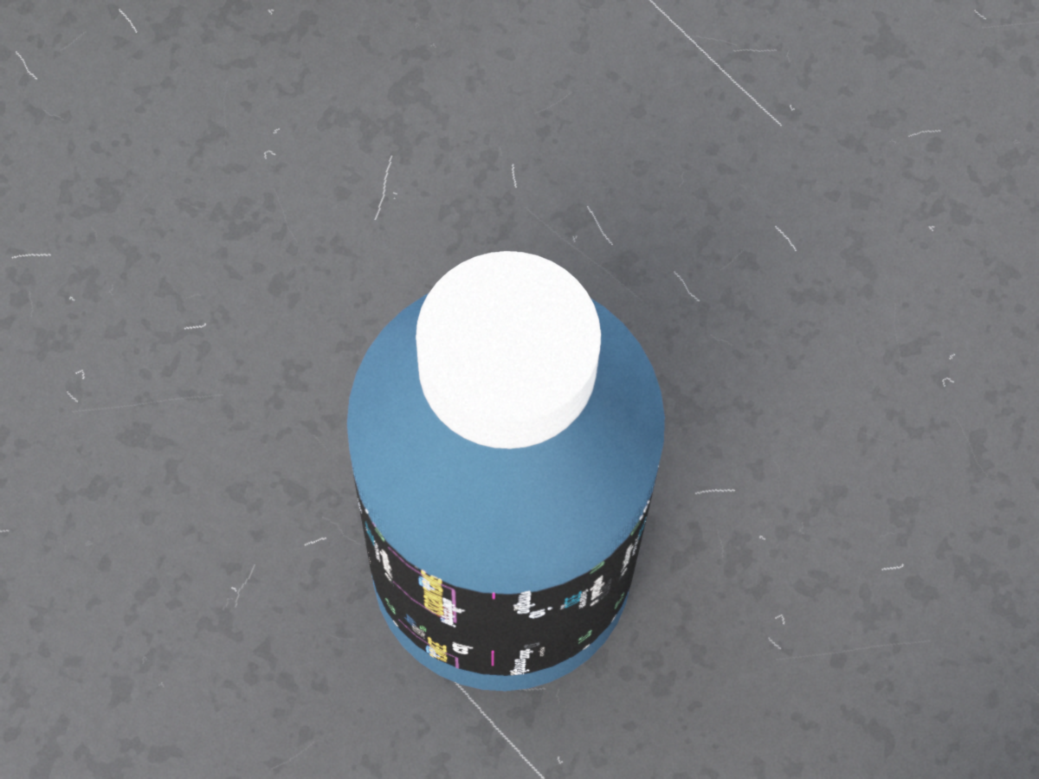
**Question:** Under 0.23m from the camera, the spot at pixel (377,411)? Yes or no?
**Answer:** No

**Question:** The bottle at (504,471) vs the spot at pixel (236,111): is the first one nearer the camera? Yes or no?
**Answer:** Yes

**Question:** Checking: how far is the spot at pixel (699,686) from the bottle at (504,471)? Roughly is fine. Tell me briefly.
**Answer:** ~0.12m

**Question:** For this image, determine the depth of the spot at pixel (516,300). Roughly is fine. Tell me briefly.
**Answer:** I'd say 0.36m.

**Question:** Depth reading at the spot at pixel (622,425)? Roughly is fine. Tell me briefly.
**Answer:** 0.38m or so.

